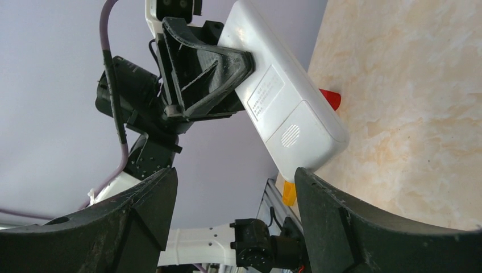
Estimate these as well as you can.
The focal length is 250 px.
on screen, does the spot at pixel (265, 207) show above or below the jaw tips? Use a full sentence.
In the picture, the spot at pixel (265, 207) is below the jaw tips.
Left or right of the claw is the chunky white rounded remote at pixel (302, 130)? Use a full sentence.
The side of the gripper that the chunky white rounded remote is on is the right.
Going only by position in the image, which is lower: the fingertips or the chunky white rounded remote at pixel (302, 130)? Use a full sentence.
The fingertips are lower in the image.
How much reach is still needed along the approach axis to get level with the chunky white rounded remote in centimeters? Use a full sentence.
Depth-wise, along the approach, the chunky white rounded remote lies in front of the fingers by 1.5 centimetres.
